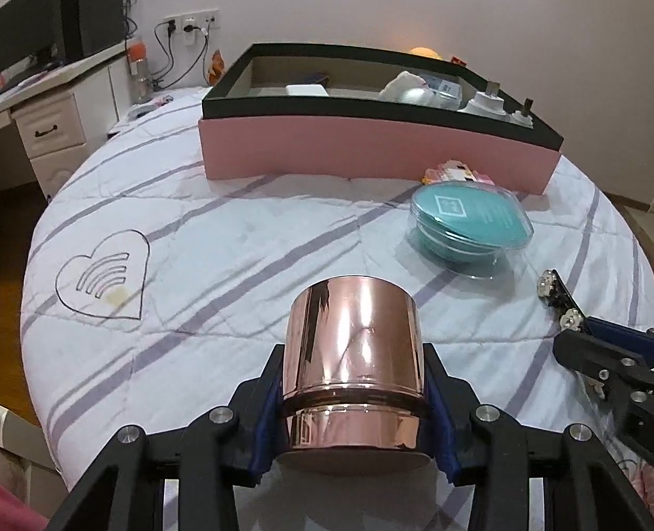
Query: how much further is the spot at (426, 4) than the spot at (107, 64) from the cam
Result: Estimated 19.6 cm.
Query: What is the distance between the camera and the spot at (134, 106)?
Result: It's about 103.5 cm away.
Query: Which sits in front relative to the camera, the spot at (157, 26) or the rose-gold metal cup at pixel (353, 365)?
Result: I'd say the rose-gold metal cup at pixel (353, 365).
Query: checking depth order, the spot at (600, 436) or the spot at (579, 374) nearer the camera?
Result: The spot at (600, 436) is the nearer one.
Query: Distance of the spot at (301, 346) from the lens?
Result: 8.7 cm.
